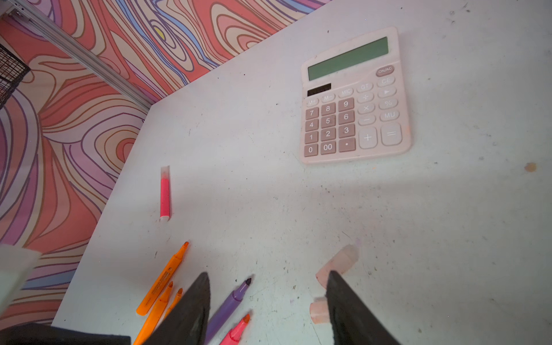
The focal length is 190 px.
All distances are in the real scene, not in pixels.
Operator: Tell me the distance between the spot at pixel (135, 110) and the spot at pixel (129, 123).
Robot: Around 53 mm.
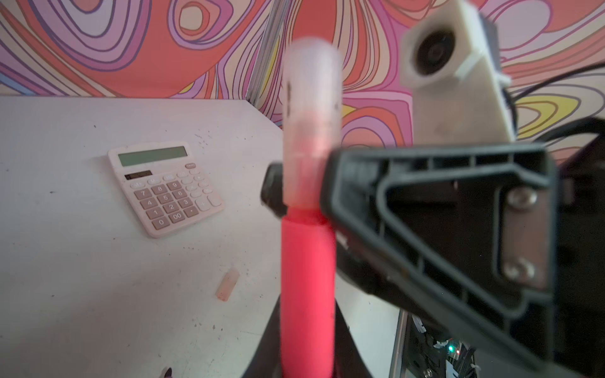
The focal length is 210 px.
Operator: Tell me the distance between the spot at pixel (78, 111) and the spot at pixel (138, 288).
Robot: Around 351 mm.
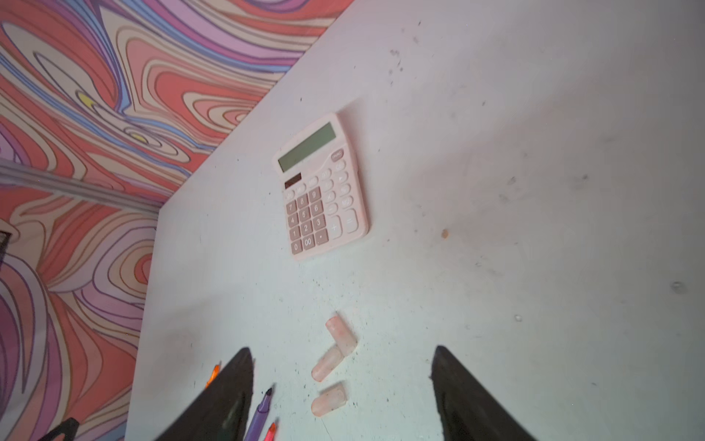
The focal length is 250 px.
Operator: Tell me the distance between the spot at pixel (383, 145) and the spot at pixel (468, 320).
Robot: Around 185 mm.
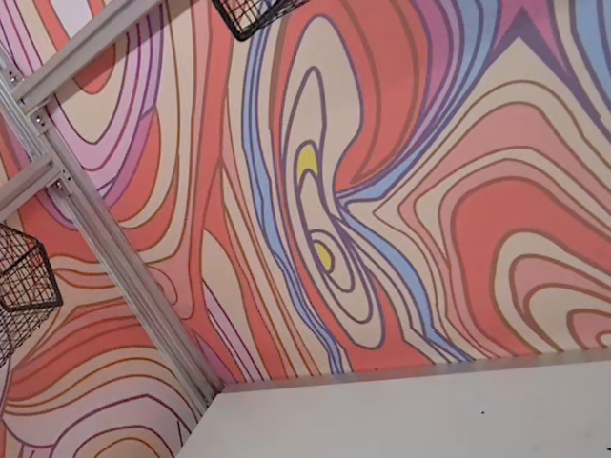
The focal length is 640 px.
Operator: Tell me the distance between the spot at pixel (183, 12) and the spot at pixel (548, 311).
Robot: Around 429 mm.
